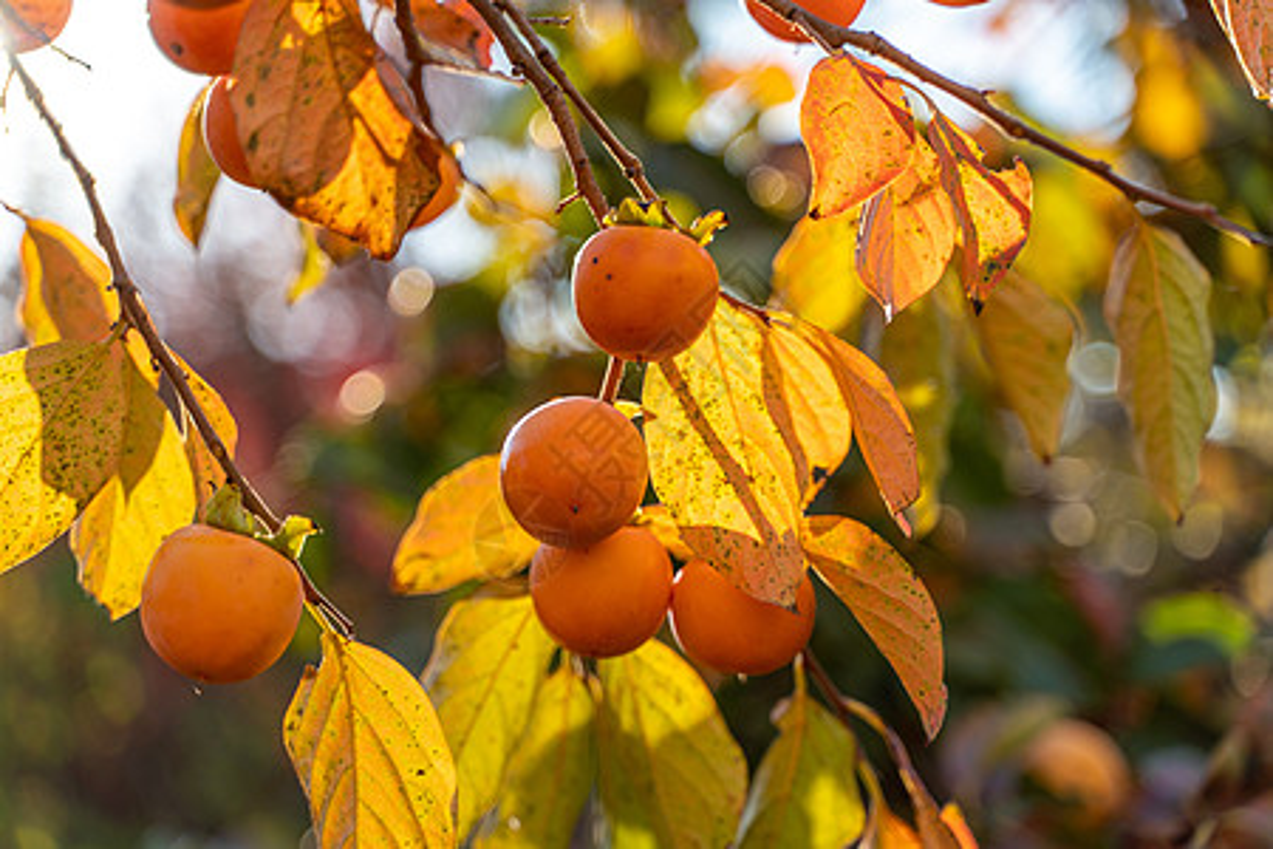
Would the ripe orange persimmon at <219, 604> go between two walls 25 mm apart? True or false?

false

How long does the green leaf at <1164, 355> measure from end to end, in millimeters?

144 mm

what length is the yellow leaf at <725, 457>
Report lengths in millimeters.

121 mm

